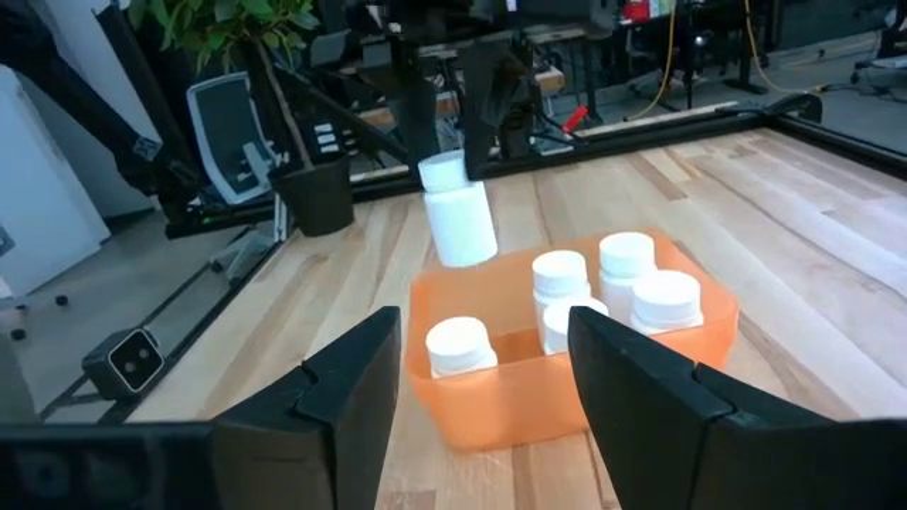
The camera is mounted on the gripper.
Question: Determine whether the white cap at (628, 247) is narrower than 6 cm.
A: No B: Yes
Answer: B

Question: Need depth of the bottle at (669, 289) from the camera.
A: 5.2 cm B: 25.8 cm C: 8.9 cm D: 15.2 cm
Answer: B

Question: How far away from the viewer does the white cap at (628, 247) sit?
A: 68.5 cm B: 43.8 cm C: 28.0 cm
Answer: C

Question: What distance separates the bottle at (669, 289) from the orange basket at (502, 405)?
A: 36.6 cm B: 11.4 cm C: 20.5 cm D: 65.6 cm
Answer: B

